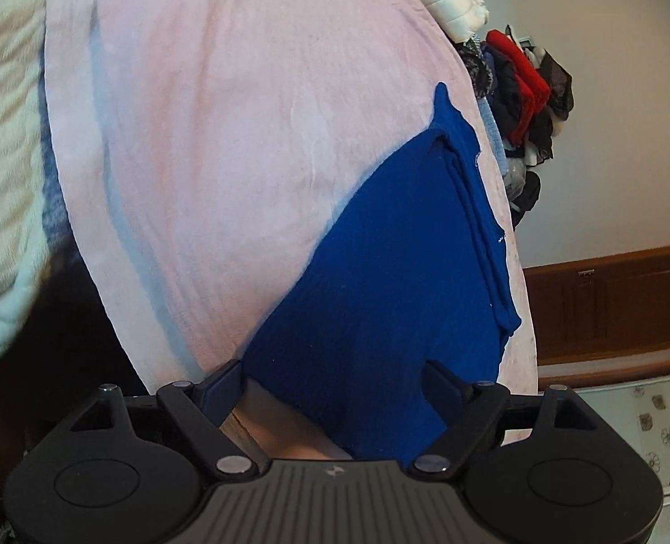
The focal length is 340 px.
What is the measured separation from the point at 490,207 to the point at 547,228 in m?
2.082

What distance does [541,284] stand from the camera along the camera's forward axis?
7.568ft

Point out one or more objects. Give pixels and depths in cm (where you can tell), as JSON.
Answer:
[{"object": "pink bedsheet", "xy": [203, 142], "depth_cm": 13.7}, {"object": "cream fleece garment", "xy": [4, 165]}, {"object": "wooden cabinet", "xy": [618, 300], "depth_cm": 194.9}, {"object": "blue knitted sweater", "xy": [383, 273], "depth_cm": 22.9}]

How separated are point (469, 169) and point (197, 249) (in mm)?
442

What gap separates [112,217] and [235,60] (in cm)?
10.3

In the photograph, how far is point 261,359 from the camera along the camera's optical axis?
14.7cm

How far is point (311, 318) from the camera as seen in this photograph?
0.172m

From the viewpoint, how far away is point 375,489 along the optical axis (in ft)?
0.167

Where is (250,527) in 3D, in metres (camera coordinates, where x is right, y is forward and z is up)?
(-0.013, 0.040, -0.040)

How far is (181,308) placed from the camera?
0.430ft

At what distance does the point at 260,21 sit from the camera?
0.543 ft

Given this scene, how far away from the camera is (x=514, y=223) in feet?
6.914

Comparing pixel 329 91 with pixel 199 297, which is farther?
pixel 329 91

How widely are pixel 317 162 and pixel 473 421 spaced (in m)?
0.165

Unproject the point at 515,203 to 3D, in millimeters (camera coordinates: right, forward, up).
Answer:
(1225, 2025, 476)

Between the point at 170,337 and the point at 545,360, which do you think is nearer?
the point at 170,337

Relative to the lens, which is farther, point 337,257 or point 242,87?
point 337,257

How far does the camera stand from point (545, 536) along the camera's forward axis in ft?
0.110
